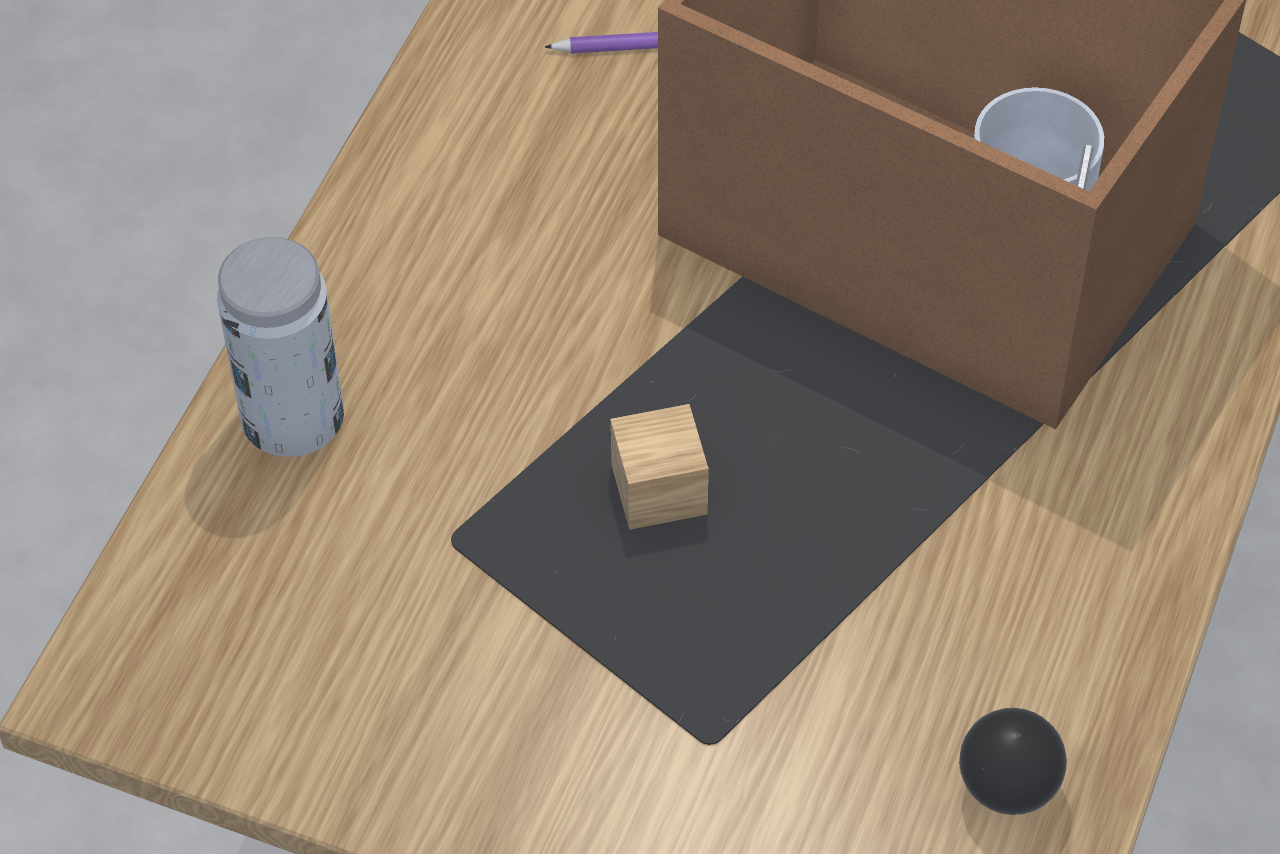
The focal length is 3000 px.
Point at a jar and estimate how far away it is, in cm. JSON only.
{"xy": [280, 346], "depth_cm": 180.9}
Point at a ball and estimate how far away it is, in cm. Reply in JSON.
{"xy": [1013, 761], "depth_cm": 171.3}
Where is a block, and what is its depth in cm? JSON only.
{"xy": [659, 466], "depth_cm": 184.0}
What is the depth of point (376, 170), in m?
2.048
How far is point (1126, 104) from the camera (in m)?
1.951
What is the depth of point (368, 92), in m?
3.040
